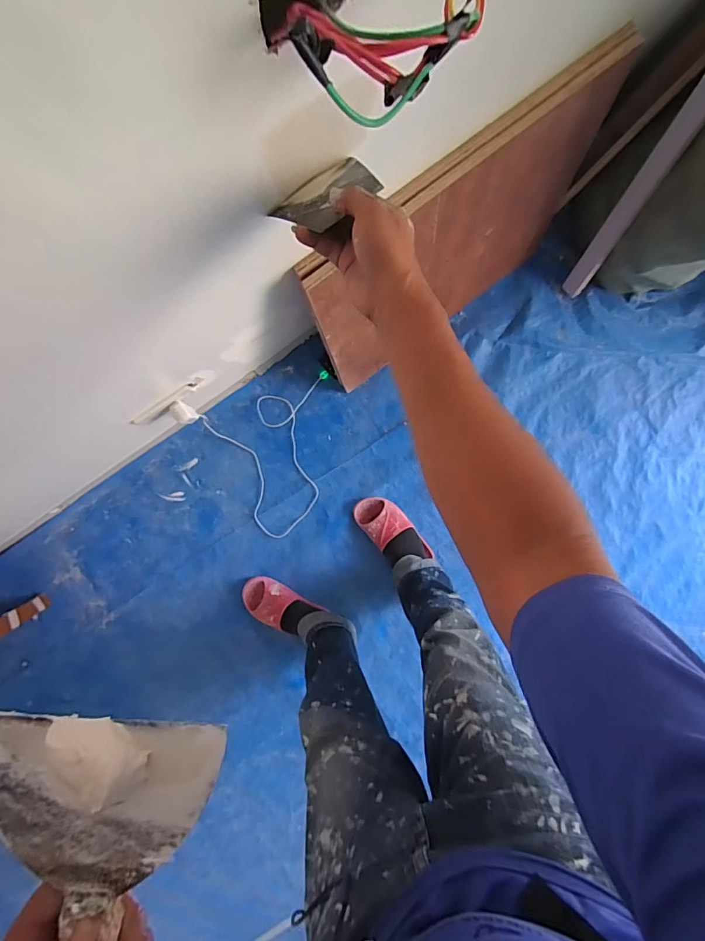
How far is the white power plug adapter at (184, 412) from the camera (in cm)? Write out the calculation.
Edge pixels: (173, 402), (194, 422)
Physical span ≈ 5.8 cm
Span in the image = √((194 − 173)² + (422 − 402)²) = 29 px
Focal length ≈ 440 px
Distance from the camera = focal length × physical span ÷ span in the image = 440 × 5.8 ÷ 29 = 88.0 cm
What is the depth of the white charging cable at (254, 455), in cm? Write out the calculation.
Edge pixels: (257, 397), (302, 522)
Physical span ≈ 35.2 cm
Span in the image = √((302 − 257)² + (522 − 397)²) = 133 px
Distance from the camera = focal length × physical span ÷ span in the image = 440 × 35.2 ÷ 133 = 116.5 cm
